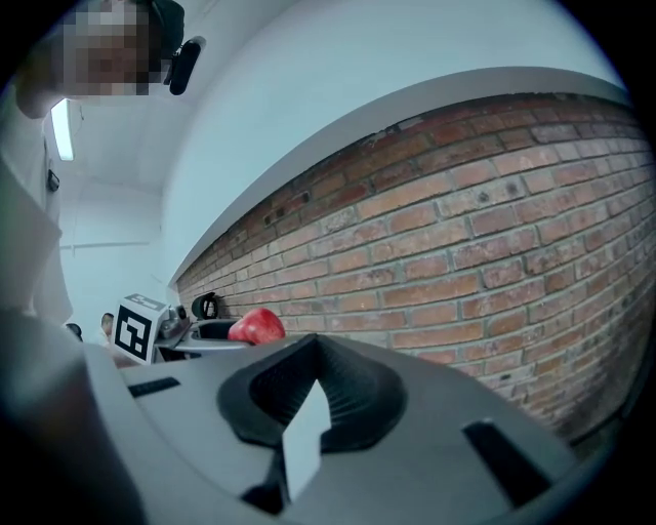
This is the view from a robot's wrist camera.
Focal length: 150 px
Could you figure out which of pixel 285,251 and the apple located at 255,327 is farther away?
pixel 285,251
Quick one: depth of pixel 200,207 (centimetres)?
59.9
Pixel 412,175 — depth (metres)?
0.310
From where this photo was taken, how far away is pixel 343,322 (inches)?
16.8
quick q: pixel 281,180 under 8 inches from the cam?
no
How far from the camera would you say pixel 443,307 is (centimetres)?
29.7
